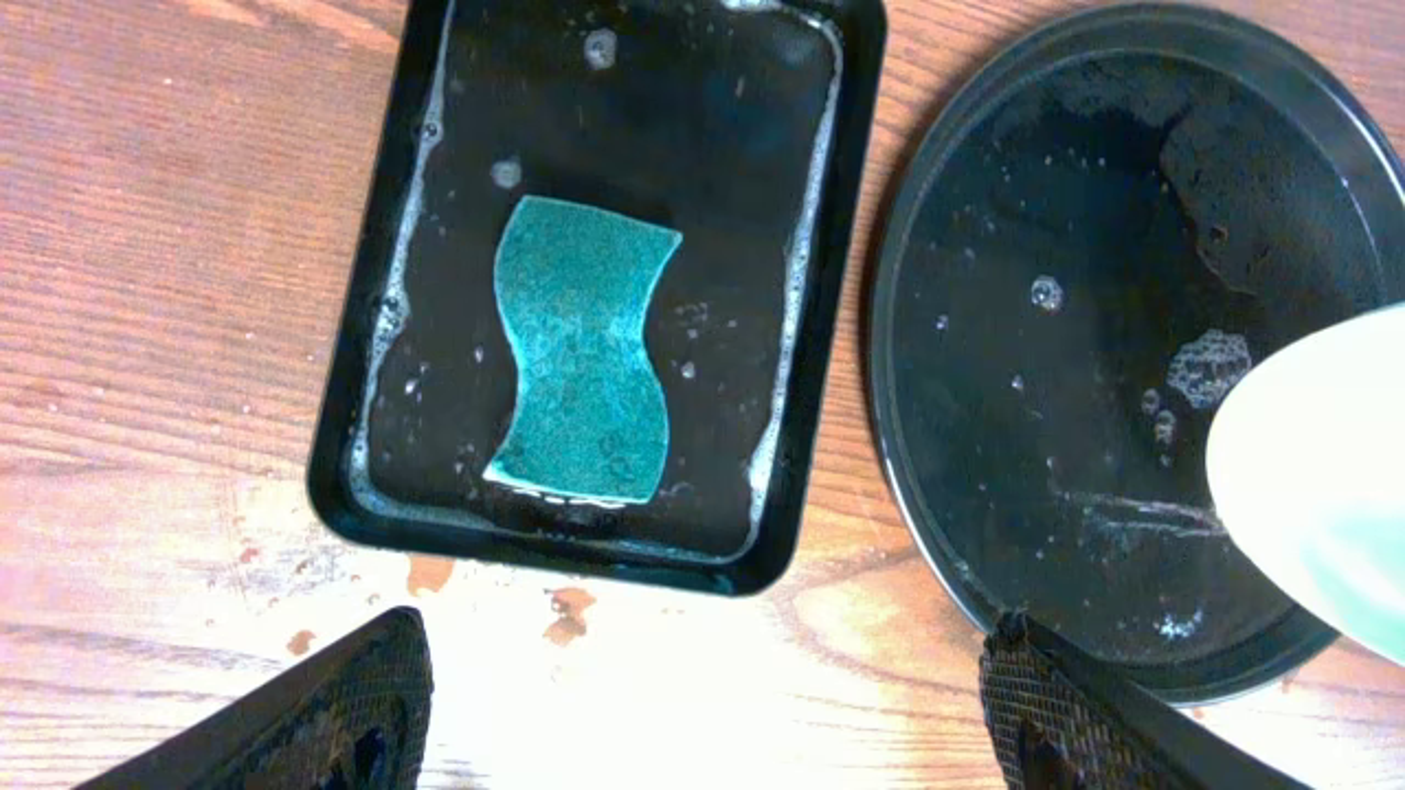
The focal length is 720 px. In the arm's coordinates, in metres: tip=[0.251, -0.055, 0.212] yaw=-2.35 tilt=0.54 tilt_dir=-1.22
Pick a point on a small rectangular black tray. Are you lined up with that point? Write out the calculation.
Small rectangular black tray: at (396, 330)
Spot straight below the gripper: (578, 491)
Gap right in the picture ≈ -0.074 m
Gap up in the picture ≈ 0.065 m
Picture right, in the arm's axes = (cos(yaw), sin(yaw)) = (cos(-2.35), sin(-2.35)) = (-0.703, -0.711)
Picture up, in the arm's axes = (-sin(yaw), cos(yaw)) = (0.711, -0.703)
Move = gap right × picture right + gap up × picture up = -0.074 × (-0.703, -0.711) + 0.065 × (0.711, -0.703) = (0.098, 0.007) m
Target = tip + move = (0.251, -0.055) + (0.098, 0.007) = (0.349, -0.048) m
Distance to move = √(0.098² + 0.007²) = 0.098 m
Lined up (within 0.02 m)? 0.098 ≥ 0.02, so no
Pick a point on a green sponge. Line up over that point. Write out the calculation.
Green sponge: at (585, 350)
Spot straight below the gripper: (578, 491)
Gap right in the picture ≈ 0.002 m
Gap up in the picture ≈ 0.059 m
Picture right, in the arm's axes = (cos(yaw), sin(yaw)) = (cos(-2.35), sin(-2.35)) = (-0.703, -0.711)
Picture up, in the arm's axes = (-sin(yaw), cos(yaw)) = (0.711, -0.703)
Move = gap right × picture right + gap up × picture up = 0.002 × (-0.703, -0.711) + 0.059 × (0.711, -0.703) = (0.041, -0.043) m
Target = tip + move = (0.251, -0.055) + (0.041, -0.043) = (0.292, -0.098) m
Distance to move = √(0.041² + (-0.043)²) = 0.059 m
Lined up before moving (within 0.02 m)? 0.059 ≥ 0.02, so no
